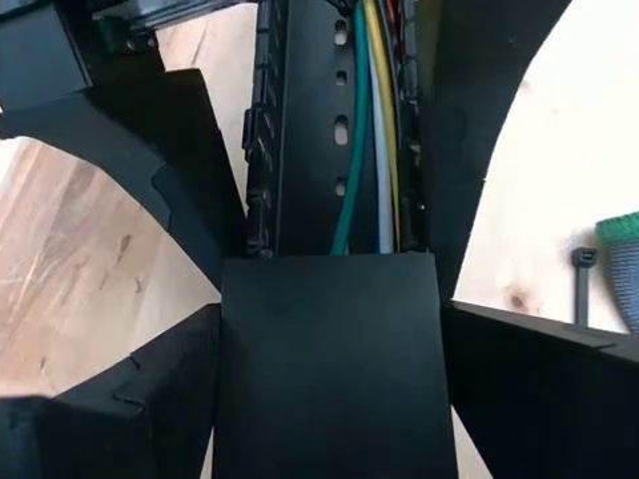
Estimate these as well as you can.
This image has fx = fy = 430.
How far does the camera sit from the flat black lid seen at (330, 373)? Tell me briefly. Around 3.5 in.
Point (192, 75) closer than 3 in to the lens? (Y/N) N
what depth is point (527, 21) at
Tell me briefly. 2.8 in, roughly.
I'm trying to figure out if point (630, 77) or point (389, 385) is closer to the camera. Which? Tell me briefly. point (389, 385)
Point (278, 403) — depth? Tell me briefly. It's roughly 3.5 in from the lens.
